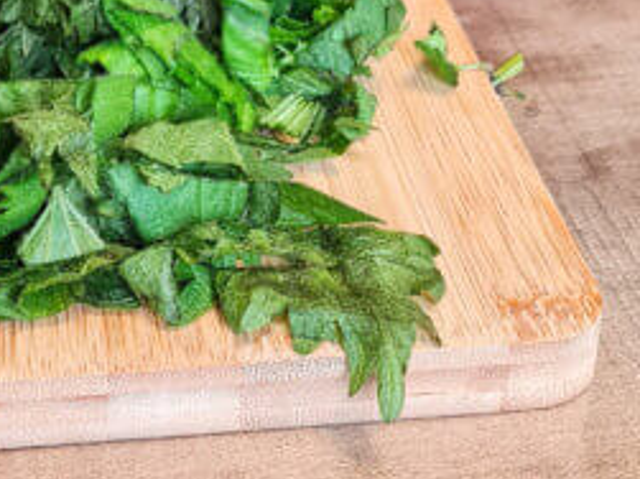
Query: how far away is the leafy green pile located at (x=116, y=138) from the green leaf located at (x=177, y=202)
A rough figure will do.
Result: 2 cm
